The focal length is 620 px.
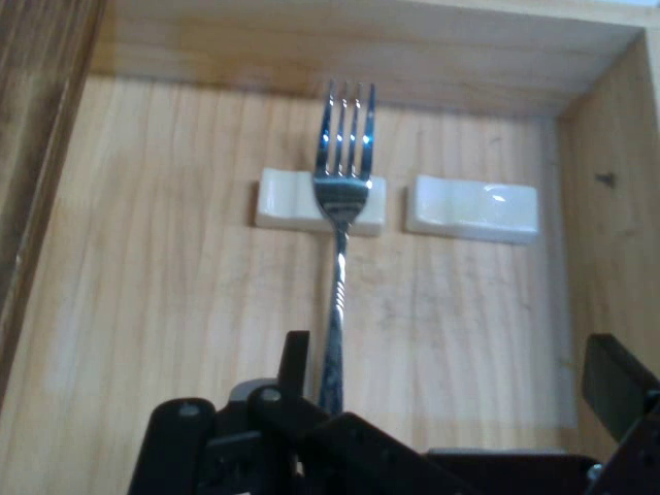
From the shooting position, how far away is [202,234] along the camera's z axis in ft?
1.199

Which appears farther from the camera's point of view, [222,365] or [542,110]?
[542,110]

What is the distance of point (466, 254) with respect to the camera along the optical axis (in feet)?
1.236

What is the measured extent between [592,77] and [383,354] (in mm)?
207

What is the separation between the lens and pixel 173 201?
1.219 ft

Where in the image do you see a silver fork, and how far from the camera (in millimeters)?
[339, 205], 357 millimeters

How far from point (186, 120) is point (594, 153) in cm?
24.9

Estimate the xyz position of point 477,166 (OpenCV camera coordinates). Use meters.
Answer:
(0.094, -0.051, 0.400)

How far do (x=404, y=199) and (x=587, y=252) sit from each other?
4.34 inches

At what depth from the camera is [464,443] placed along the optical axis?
334 mm

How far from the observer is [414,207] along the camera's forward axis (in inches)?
14.57

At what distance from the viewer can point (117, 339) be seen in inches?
13.33

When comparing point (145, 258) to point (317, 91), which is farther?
point (317, 91)

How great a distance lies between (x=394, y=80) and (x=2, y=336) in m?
0.259

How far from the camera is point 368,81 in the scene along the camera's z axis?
0.391 m

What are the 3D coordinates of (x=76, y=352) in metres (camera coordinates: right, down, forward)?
(-0.135, 0.056, 0.334)

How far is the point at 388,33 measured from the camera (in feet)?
1.155
